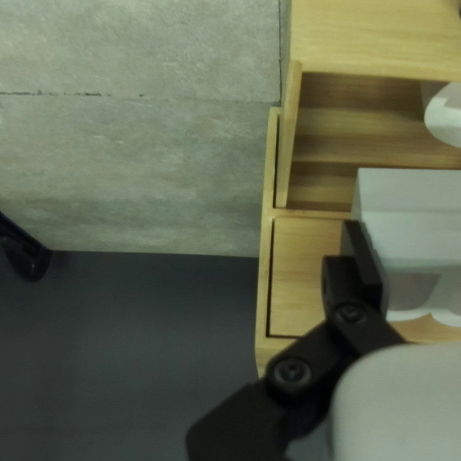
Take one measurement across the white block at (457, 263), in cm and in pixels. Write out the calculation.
Real size ≈ 6.1 cm
Opposite edges: (456, 326), (460, 170)
Size in the image = √((460 - 456)² + (326 - 170)²) = 156 px
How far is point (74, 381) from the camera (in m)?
0.569
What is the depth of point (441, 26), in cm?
18.4
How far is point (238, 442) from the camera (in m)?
0.088
